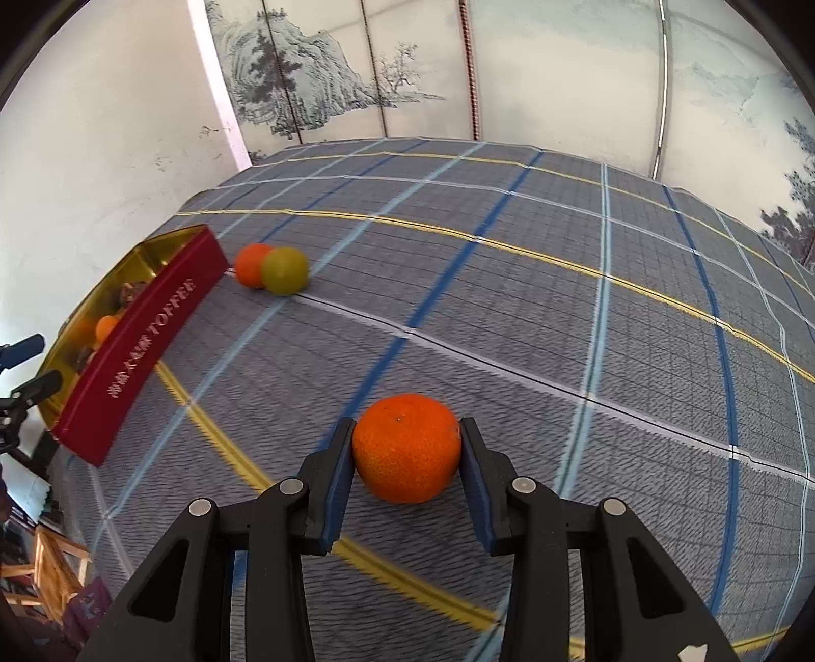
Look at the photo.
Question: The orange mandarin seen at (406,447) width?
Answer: To grasp the orange mandarin seen at (406,447), the gripper must open about 3.6 centimetres.

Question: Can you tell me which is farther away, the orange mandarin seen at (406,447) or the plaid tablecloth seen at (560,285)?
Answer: Of the orange mandarin seen at (406,447) and the plaid tablecloth seen at (560,285), the one sitting further away is the plaid tablecloth.

